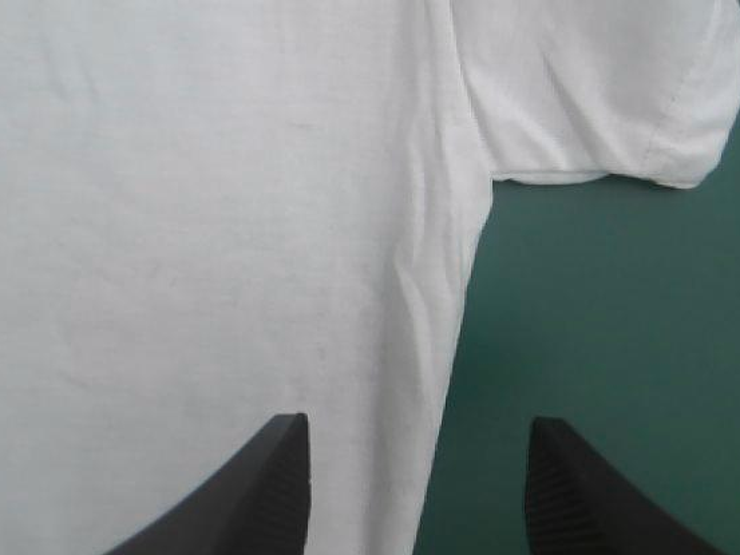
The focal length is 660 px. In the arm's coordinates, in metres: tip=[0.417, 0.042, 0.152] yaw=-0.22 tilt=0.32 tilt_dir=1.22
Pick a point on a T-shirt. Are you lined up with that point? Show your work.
T-shirt: pixel (240, 187)
Going straight down, the gripper lands at: (405, 391)
Gap right in the image ~ -0.048 m
Gap up in the image ~ 0.057 m
Image right, in the arm's axes = (cos(yaw), sin(yaw)) = (cos(-0.22), sin(-0.22)) = (0.976, -0.218)
Image up, in the arm's axes = (-sin(yaw), cos(yaw)) = (0.218, 0.976)
Move = gap right * image right + gap up * image up = -0.048 * (0.976, -0.218) + 0.057 * (0.218, 0.976) = (-0.034, 0.066) m
New position = tip + move = (0.417, 0.042) + (-0.034, 0.066) = (0.383, 0.108) m
Distance to move = sqrt((-0.034)**2 + 0.066**2) = 0.074 m
Lined up (within 0.02 m)? 0.074 >= 0.02, so no
